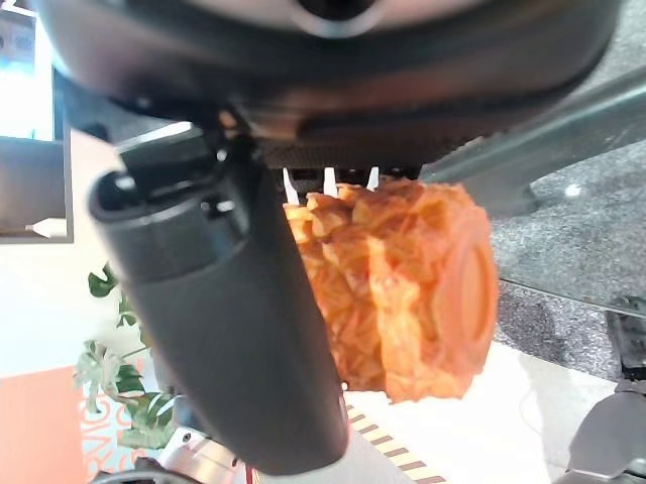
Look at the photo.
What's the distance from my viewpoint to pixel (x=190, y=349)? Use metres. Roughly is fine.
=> 0.07 m.
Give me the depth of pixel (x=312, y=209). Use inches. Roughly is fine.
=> Estimated at 5 in.
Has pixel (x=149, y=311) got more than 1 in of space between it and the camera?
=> yes
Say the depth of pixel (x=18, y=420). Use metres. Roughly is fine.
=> Roughly 1.01 m from the viewpoint.
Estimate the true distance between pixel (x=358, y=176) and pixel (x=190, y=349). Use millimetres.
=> Roughly 85 mm in a straight line.
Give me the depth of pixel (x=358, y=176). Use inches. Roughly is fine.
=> 5 in, roughly.
